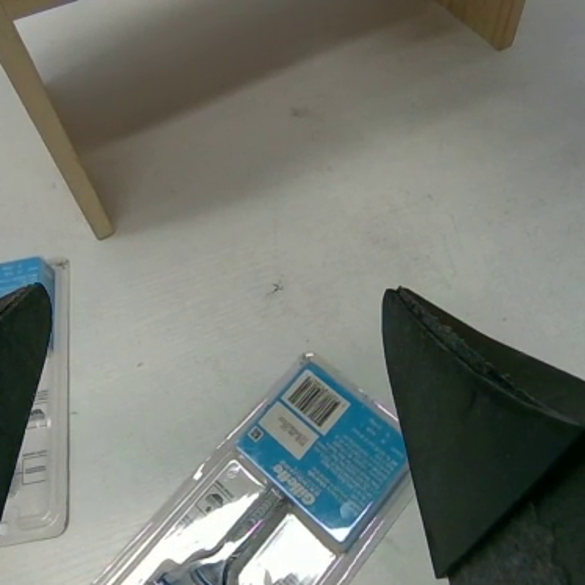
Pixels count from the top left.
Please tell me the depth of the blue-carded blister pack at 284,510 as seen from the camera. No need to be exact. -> The depth is 14 inches.
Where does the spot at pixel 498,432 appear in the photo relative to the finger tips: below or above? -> The spot at pixel 498,432 appears below the finger tips in the photo.
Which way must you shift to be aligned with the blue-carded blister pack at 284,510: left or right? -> Right, as far as I can tell.
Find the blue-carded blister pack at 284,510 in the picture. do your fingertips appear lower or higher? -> In the picture, the fingertips appear higher than the blue-carded blister pack at 284,510.
